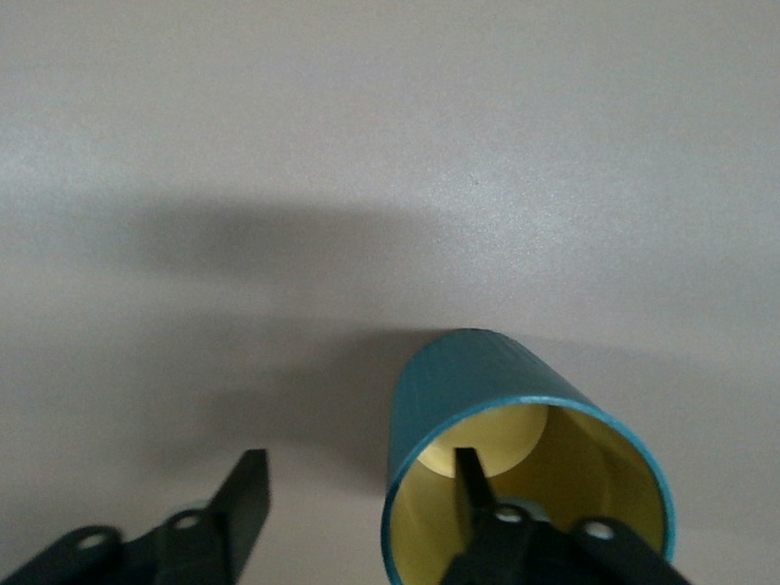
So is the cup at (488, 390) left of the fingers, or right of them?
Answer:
Right.
